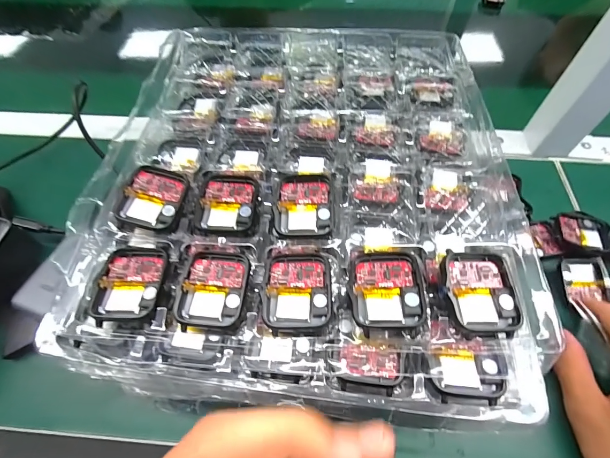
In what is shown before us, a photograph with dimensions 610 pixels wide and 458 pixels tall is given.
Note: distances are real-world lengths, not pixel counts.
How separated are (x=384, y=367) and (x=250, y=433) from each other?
0.094 m

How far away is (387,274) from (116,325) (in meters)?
0.156

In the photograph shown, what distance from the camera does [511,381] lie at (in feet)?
0.517

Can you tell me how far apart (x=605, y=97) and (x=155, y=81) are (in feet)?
1.333

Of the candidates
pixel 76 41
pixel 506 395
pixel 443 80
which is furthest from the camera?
pixel 76 41

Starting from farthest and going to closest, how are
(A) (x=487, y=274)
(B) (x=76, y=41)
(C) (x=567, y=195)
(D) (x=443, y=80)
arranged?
(B) (x=76, y=41), (C) (x=567, y=195), (D) (x=443, y=80), (A) (x=487, y=274)

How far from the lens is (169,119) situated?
10.25 inches

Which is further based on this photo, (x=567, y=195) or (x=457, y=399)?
(x=567, y=195)

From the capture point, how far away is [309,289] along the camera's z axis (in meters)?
0.181

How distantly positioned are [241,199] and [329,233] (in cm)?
6.3

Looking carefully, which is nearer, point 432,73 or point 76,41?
point 432,73

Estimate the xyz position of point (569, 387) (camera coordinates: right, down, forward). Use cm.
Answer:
(19.1, 11.4, 23.2)

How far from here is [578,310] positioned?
25.8cm

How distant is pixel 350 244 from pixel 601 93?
299mm

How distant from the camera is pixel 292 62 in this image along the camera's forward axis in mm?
297

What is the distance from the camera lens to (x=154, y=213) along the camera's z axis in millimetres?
207

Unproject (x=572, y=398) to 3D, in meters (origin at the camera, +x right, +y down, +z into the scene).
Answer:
(0.189, 0.120, 0.228)

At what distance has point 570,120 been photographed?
1.066 ft

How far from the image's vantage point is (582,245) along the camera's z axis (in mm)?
288

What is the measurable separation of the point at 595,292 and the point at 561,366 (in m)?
0.081

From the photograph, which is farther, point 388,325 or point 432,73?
point 432,73

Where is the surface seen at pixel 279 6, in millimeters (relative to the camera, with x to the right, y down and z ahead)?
(-81, -693, 1003)

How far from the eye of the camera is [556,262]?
286 mm
